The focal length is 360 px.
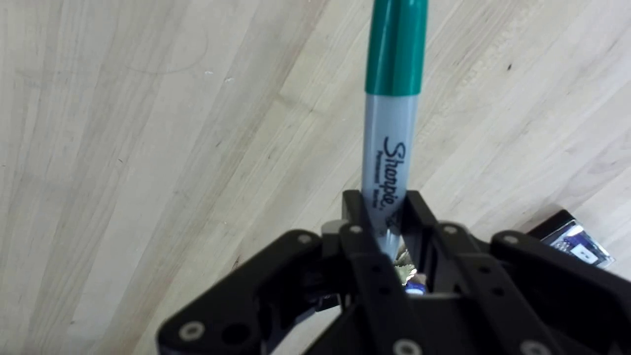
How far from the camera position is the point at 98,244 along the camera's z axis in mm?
383

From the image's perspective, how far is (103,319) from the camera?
46.0 centimetres

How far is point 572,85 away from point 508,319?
311 mm

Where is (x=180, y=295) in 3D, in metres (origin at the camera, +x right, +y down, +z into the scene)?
(-0.168, 0.142, 0.440)

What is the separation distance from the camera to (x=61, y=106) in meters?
0.292

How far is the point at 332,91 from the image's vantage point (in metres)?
0.298

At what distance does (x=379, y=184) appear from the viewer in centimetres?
15.3

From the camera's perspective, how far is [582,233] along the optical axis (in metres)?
0.390

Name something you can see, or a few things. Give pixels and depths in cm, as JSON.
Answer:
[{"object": "green pen", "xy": [392, 127], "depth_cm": 14.2}]

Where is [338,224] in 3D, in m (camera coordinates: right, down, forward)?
(0.008, 0.018, 0.146)

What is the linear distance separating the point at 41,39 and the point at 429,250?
0.303 metres

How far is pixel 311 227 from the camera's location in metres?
0.385

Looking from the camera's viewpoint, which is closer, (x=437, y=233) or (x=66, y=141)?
(x=437, y=233)

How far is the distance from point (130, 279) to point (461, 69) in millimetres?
411

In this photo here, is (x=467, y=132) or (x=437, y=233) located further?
(x=467, y=132)

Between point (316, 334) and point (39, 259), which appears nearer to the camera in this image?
point (39, 259)

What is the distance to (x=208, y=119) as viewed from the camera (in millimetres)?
305

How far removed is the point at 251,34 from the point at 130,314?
386 millimetres
